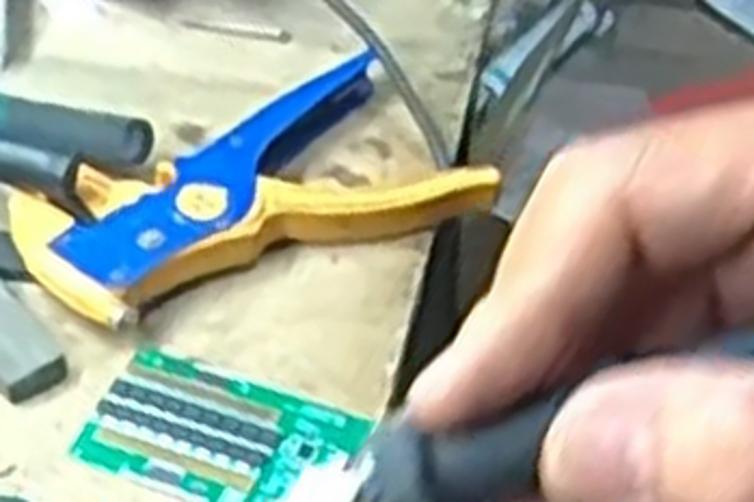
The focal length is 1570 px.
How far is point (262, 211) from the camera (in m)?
0.564
